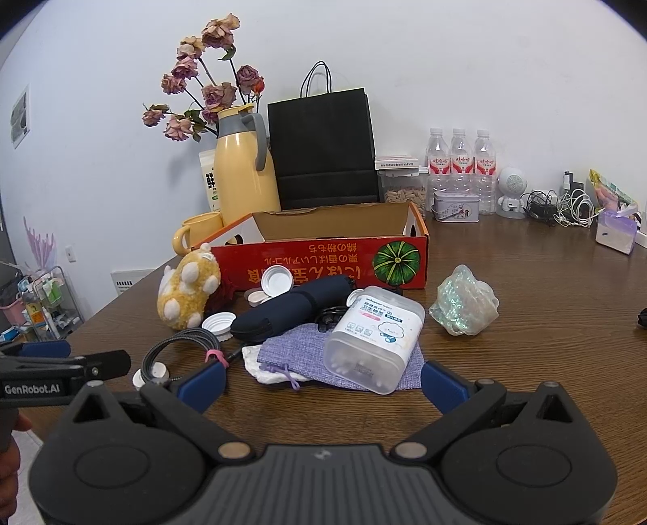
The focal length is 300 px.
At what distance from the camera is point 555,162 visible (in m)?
0.607

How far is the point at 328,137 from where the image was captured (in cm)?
65.0

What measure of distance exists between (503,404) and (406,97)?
31.61 inches

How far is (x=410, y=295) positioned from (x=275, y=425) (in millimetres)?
228

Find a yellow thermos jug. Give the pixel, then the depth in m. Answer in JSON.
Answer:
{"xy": [242, 169], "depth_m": 0.582}

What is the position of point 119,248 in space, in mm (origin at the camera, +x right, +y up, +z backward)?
(-912, 192, -1103)

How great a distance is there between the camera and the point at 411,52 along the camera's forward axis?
1.898 feet

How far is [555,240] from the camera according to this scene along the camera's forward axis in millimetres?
492

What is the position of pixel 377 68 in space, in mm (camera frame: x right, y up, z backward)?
(139, 588, -623)

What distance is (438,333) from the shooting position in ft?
0.945

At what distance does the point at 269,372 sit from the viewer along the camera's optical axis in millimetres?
230

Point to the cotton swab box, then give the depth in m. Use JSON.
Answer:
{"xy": [375, 334], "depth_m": 0.221}

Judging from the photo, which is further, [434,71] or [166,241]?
[166,241]

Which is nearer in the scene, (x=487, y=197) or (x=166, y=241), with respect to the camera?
(x=487, y=197)

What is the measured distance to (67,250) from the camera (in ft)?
3.980

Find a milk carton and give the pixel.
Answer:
(210, 182)

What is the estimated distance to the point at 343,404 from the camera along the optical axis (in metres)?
0.224

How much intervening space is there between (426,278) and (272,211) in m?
0.374

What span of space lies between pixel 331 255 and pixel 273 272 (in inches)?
3.16

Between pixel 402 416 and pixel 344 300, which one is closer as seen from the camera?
pixel 402 416
